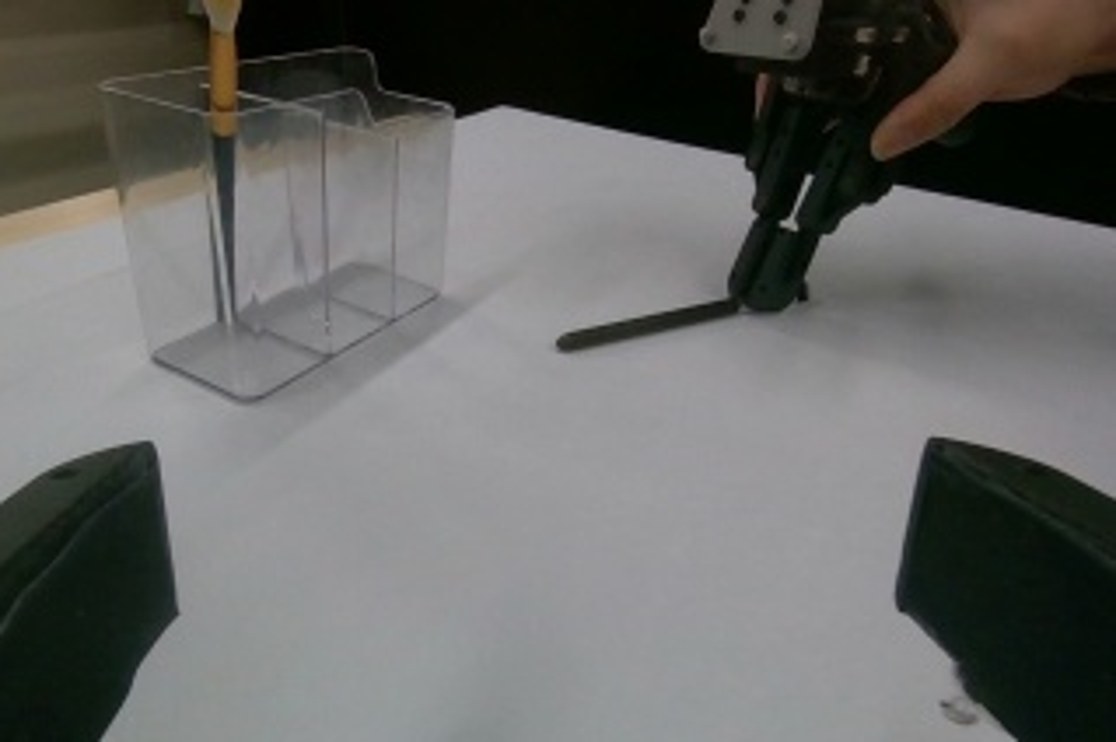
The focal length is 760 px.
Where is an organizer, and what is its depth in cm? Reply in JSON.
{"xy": [285, 215], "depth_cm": 25.2}
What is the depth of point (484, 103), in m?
1.461
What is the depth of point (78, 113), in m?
1.534
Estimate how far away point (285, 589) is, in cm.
20.2
